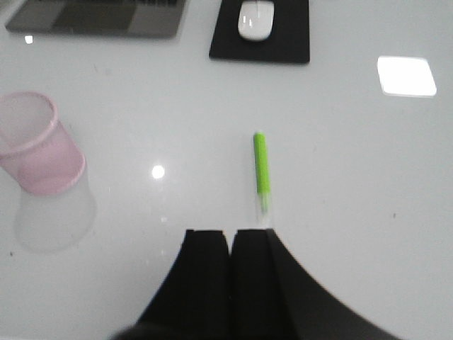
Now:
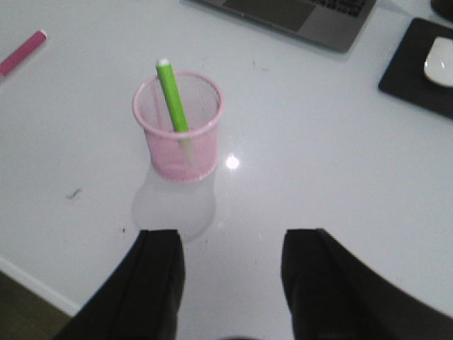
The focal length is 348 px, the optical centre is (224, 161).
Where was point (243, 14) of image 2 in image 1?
[73, 29]
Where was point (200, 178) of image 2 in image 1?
[73, 182]
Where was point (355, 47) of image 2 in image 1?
[182, 29]
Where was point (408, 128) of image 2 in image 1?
[240, 81]
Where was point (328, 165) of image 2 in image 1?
[184, 132]
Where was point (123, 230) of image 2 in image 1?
[11, 254]
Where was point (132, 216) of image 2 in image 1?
[16, 240]
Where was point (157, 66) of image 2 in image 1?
out of view
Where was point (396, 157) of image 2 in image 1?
[236, 107]
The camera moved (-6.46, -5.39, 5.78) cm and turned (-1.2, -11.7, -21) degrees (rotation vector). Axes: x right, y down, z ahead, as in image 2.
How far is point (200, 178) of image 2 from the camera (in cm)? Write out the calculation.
Match in image 1: (73, 182)
Lens distortion: small
Without the rotation = (73, 182) rotated by (1.2, 11.7, 21) degrees = (154, 134)
Disparity in x = 154 − 200 = -46 px
Pixels from centre = 154 − 224 = -70 px
Depth = (focal length × move right − pixels from centre × move ahead) / disparity = (348 × (-6.46) − (-70) × 5.78) / (-46) = (-2248.08 − (-404.6)) / (-46) = -1843.48 / (-46) = 40.1 cm
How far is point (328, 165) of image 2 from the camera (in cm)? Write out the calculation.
Match in image 1: (184, 132)
Lens distortion: small
Without the rotation = (184, 132) rotated by (1.2, 11.7, 21) degrees = (268, 125)
Disparity in x = 268 − 328 = -60 px
Pixels from centre = 268 − 224 = 44 px
Depth = (focal length × move right − pixels from centre × move ahead) / disparity = (348 × (-6.46) − 44 × 5.78) / (-60) = (-2248.08 − 254.32) / (-60) = -2502.4 / (-60) = 41.7 cm
